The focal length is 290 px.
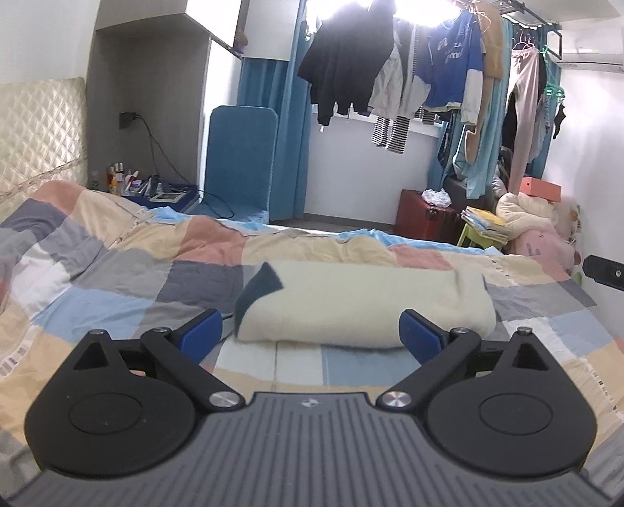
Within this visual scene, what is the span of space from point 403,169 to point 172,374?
2639 millimetres

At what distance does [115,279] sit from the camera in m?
0.56

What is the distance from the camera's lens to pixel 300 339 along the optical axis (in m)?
0.48

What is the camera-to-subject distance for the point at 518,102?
53.13 inches

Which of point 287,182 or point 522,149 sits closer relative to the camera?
point 522,149

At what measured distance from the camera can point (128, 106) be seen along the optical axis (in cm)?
124.0

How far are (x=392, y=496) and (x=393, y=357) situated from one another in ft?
1.59

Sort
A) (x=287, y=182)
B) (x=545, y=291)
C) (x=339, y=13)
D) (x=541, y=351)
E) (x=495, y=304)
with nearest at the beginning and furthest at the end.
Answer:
1. (x=541, y=351)
2. (x=495, y=304)
3. (x=545, y=291)
4. (x=339, y=13)
5. (x=287, y=182)

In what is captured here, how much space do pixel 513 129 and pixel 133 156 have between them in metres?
2.31

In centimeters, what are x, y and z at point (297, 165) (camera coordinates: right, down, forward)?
(-12.0, -65.1, 228.8)

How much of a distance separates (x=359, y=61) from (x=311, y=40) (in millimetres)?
929

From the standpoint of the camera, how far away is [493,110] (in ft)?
4.32

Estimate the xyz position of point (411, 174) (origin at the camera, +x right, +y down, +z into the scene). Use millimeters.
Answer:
(875, -655, 2492)

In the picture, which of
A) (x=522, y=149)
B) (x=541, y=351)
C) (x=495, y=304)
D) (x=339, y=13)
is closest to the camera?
(x=541, y=351)

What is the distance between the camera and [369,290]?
1.737ft

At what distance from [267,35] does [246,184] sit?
1275mm

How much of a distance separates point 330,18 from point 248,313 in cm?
145.9

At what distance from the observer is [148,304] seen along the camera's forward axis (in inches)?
19.89

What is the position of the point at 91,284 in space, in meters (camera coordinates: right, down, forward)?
(-0.500, 0.081, 0.532)

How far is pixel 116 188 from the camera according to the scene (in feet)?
3.78

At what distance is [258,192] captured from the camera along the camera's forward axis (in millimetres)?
1516

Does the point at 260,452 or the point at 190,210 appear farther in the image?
the point at 190,210

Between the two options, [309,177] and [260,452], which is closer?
[260,452]
